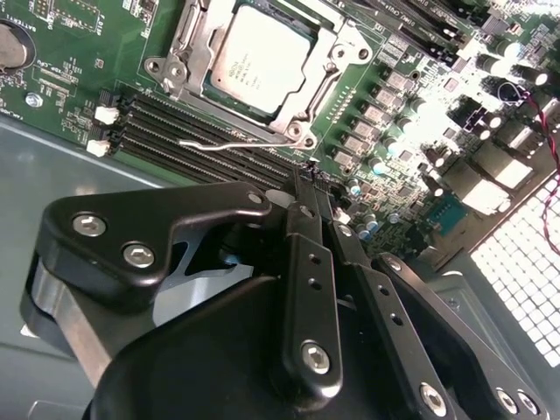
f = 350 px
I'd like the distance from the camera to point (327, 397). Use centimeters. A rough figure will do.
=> 6 cm
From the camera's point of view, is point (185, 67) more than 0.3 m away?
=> no
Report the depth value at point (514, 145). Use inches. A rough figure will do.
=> 8 in
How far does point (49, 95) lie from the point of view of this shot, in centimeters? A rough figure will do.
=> 19 cm
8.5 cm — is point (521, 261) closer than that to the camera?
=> no
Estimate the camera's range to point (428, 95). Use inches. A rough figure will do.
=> 8 in
